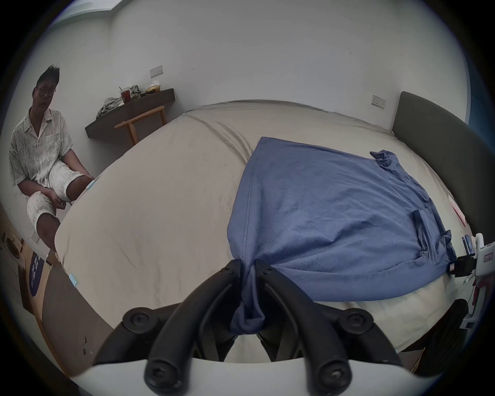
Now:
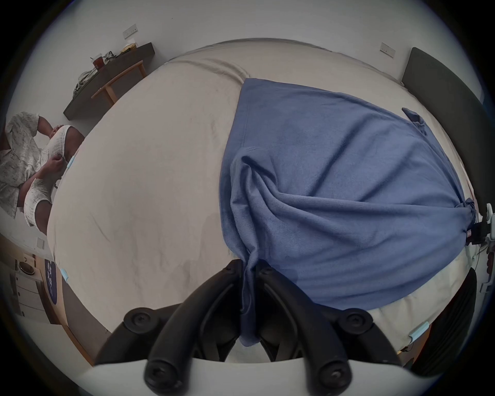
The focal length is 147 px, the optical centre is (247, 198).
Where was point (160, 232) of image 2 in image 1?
[180, 267]
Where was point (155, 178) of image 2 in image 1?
[178, 230]
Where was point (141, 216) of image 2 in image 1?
[166, 254]
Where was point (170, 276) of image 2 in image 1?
[183, 295]
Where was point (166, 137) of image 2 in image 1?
[186, 200]
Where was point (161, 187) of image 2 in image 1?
[182, 237]
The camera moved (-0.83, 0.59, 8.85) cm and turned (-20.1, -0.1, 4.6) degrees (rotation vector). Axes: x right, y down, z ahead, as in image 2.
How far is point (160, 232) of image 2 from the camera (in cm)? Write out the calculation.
Match in image 1: (180, 267)
Lens distortion: too large to triangulate
Depth ≈ 12.9 cm
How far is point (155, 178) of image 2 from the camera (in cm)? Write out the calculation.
Match in image 1: (178, 230)
Lens distortion: too large to triangulate
Depth ≈ 15.8 cm
